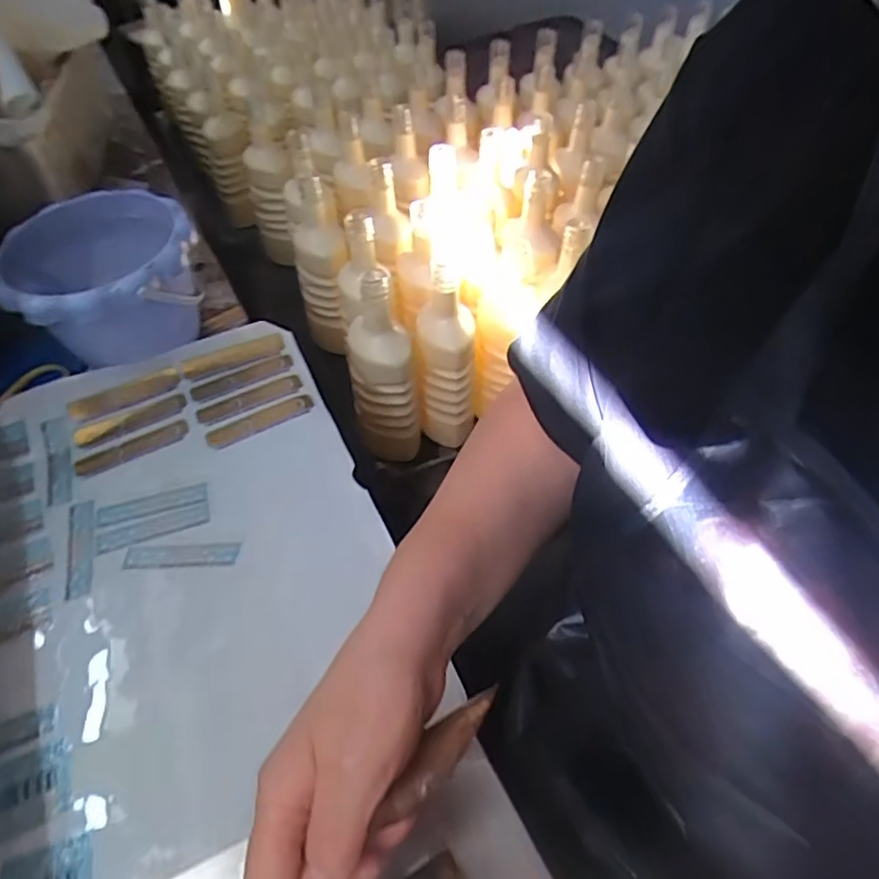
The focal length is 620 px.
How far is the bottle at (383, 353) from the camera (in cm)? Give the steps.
Endpoints: (368, 272), (395, 462)
True size ≈ 22.4 cm
Size in the image = √((395 - 368)² + (462 - 272)²) = 192 px
Distance from the camera = focal length × true size / size in the image = 620 × 22.4 / 192 = 72.3 cm
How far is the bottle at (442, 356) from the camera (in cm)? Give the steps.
Endpoints: (445, 265), (445, 448)
True size ≈ 22.5 cm
Size in the image = 448 - 265 = 183 px
Distance from the camera = focal length × true size / size in the image = 620 × 22.5 / 183 = 76.2 cm
